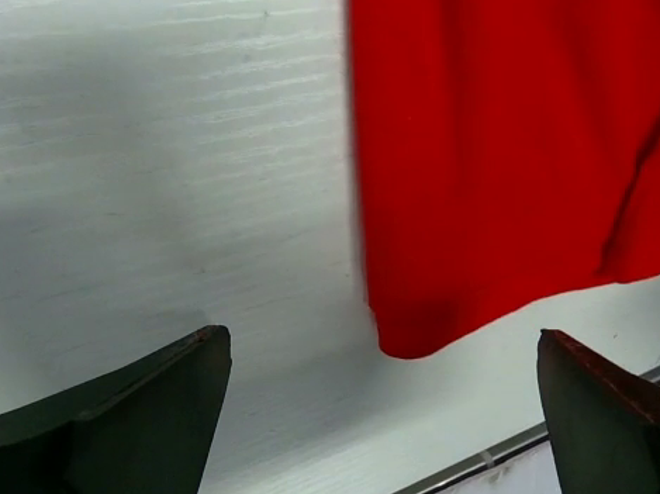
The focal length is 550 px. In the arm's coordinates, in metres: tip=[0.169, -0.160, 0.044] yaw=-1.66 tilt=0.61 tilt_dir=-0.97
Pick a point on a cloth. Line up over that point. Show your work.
Cloth: pixel (584, 107)
Going straight down, the gripper lands at: (334, 285)
Error right in the picture ≈ 0.090 m
Error up in the picture ≈ 0.047 m
Picture right, in the arm's axes = (cos(yaw), sin(yaw)) = (cos(-1.66), sin(-1.66)) = (-0.089, -0.996)
Picture up, in the arm's axes = (-sin(yaw), cos(yaw)) = (0.996, -0.089)
Move = error right × picture right + error up × picture up = 0.090 × (-0.089, -0.996) + 0.047 × (0.996, -0.089) = (0.039, -0.094) m
Goal = tip + move = (0.169, -0.160) + (0.039, -0.094) = (0.208, -0.254) m
Distance to move = √(0.039² + (-0.094)²) = 0.102 m
Already lined up (within 0.02 m)? 0.102 ≥ 0.02, so no
